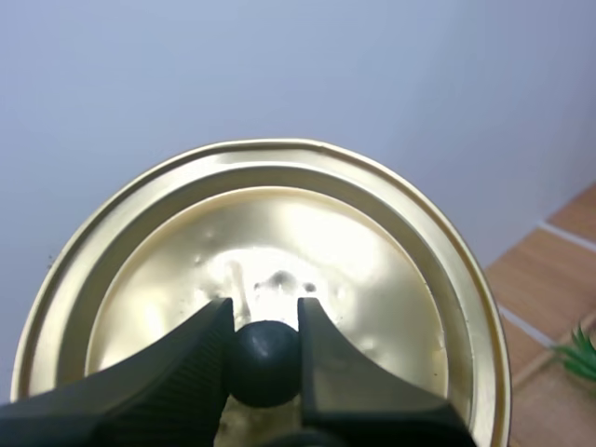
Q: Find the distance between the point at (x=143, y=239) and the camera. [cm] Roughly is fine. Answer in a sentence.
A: In camera coordinates, the point at (x=143, y=239) has a depth of 15 centimeters.
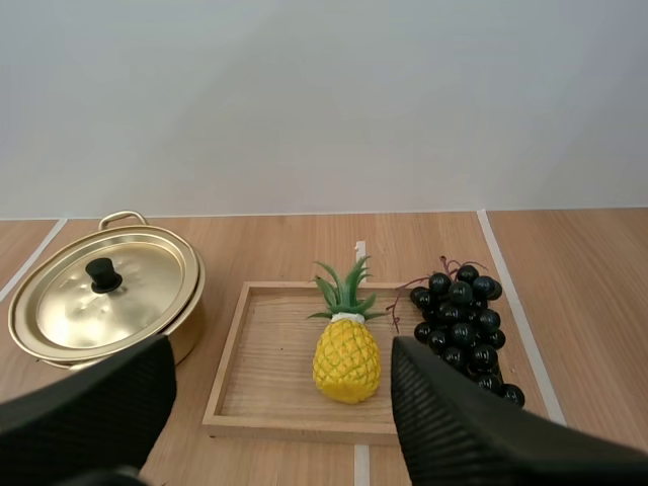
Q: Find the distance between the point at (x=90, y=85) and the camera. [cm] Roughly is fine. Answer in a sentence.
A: In camera coordinates, the point at (x=90, y=85) has a depth of 44 centimeters.
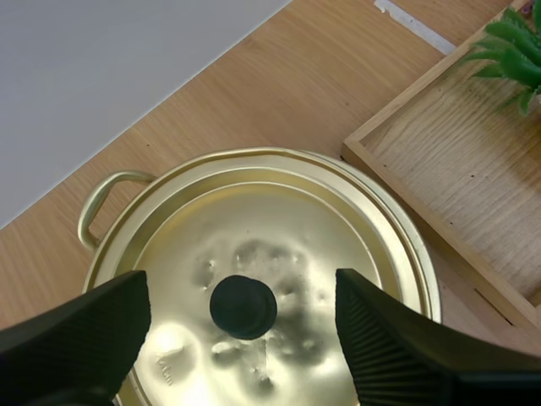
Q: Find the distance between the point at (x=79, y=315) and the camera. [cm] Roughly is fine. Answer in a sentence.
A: In camera coordinates, the point at (x=79, y=315) has a depth of 8 centimeters.
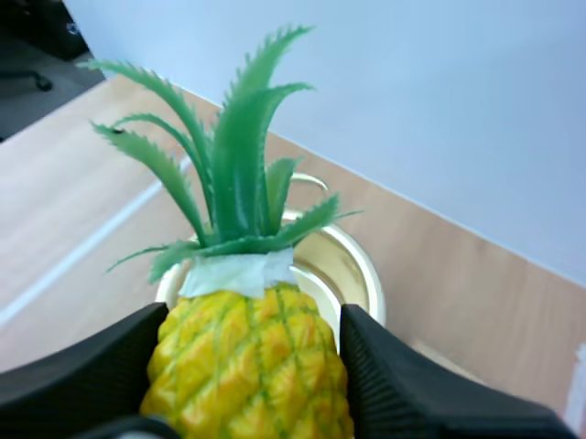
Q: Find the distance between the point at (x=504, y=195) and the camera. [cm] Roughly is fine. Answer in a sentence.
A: In camera coordinates, the point at (x=504, y=195) has a depth of 32 centimeters.
